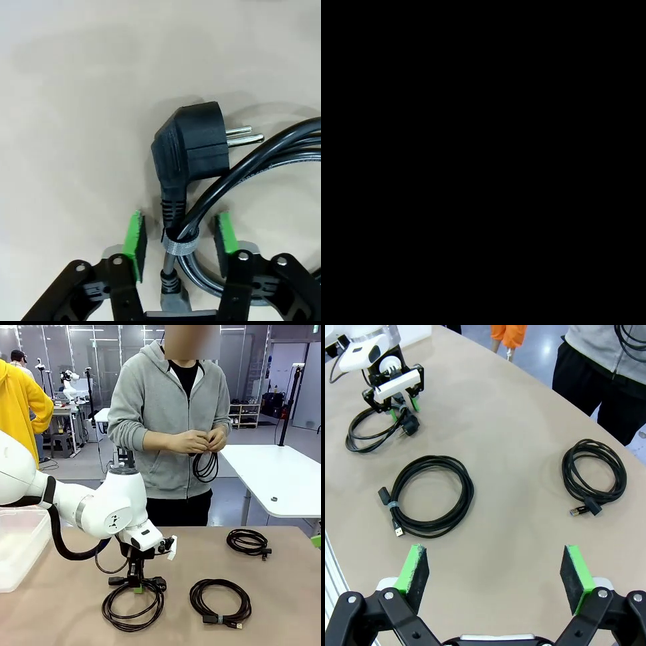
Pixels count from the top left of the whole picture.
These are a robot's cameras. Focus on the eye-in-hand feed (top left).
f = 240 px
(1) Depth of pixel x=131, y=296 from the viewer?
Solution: ~8.4 centimeters.
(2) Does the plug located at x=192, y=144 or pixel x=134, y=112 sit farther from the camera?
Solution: Pixel x=134, y=112.
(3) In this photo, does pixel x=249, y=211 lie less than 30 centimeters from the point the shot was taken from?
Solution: Yes.
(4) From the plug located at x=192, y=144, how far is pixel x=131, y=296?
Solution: ~6.9 centimeters.
